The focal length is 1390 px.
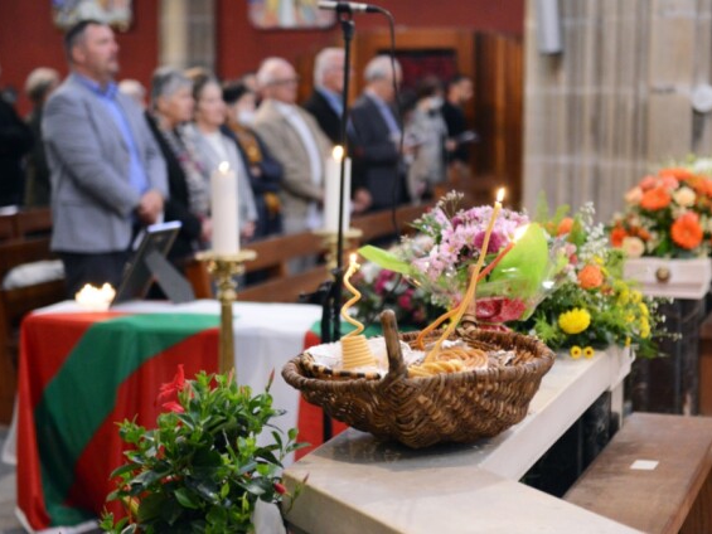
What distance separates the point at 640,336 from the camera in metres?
3.11

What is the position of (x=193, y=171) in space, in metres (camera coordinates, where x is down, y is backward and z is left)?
(-0.41, -5.97, 0.70)

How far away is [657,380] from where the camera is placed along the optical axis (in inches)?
165

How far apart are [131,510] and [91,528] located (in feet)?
7.76

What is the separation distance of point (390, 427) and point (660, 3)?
4.90 meters

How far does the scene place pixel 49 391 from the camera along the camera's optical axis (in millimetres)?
4234

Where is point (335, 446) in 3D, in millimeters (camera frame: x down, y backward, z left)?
(284, -2191, 32)

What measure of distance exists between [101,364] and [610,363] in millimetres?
1714

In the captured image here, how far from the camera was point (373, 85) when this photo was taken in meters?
8.67

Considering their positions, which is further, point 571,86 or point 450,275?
point 571,86

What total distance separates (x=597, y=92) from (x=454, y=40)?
4.15 meters

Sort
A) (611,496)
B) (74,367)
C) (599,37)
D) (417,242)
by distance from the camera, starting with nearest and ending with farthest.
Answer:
(611,496), (417,242), (74,367), (599,37)

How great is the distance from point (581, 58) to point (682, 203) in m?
2.64

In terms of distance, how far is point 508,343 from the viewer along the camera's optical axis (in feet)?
7.95

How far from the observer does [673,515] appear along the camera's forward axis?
8.09ft

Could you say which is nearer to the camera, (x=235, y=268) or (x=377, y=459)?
(x=377, y=459)

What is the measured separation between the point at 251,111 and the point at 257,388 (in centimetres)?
449

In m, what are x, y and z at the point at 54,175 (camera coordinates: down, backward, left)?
(-0.34, -5.24, 1.14)

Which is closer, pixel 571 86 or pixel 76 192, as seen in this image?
pixel 76 192

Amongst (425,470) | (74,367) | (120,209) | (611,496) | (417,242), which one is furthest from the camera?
(120,209)

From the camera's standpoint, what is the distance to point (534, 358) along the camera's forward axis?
2305 mm

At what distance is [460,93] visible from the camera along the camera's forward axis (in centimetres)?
1076

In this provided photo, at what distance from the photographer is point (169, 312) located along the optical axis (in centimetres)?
418
